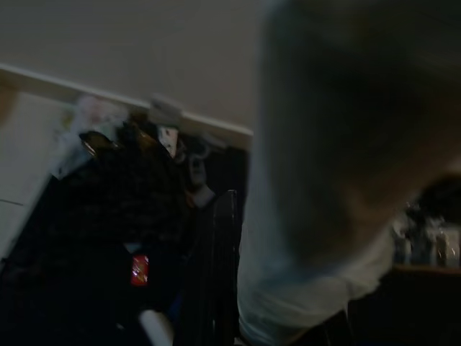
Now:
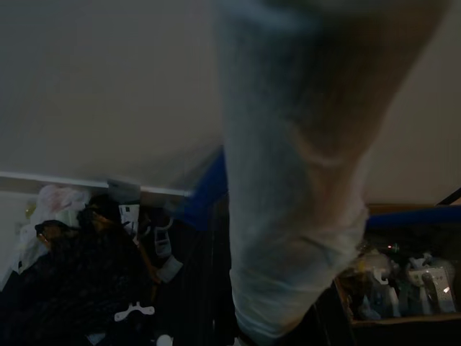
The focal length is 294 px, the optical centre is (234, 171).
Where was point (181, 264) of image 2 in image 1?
[213, 194]
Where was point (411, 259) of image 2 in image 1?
[428, 218]
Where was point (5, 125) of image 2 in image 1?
[60, 21]
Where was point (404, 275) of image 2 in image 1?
[421, 233]
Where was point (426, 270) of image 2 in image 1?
[441, 231]
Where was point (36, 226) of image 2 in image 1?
[80, 134]
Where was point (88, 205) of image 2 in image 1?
[128, 123]
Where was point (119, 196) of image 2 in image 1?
[158, 119]
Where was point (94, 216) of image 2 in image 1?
[138, 133]
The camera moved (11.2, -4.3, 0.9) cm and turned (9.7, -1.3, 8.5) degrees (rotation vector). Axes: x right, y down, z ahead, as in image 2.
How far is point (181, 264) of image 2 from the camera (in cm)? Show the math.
Match in image 1: (213, 194)
Lens distortion: small
Corrected for the turn = (213, 194) rotated by (-9.7, 1.3, -8.5) degrees = (227, 247)
Shift in x = 227 − 181 = 46 px
Pixels from centre = 227 − 234 = -7 px
Depth = (focal length × move right − pixels from centre × move ahead) ÷ shift = (294 × 11.2 − (-7) × 0.9) ÷ 46 = (3292.8 − (-6.3)) ÷ 46 = 3299.1 ÷ 46 = 71.7 cm
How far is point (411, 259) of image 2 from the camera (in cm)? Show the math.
Match in image 1: (428, 218)
Lens distortion: small
Corrected for the turn = (428, 218) rotated by (-9.7, 1.3, -8.5) degrees = (454, 240)
Shift in x = 454 − 411 = 43 px
Pixels from centre = 454 − 234 = 220 px
Depth = (focal length × move right − pixels from centre × move ahead) ÷ shift = (294 × 11.2 − 220 × 0.9) ÷ 43 = (3292.8 − 198) ÷ 43 = 3094.8 ÷ 43 = 72.0 cm
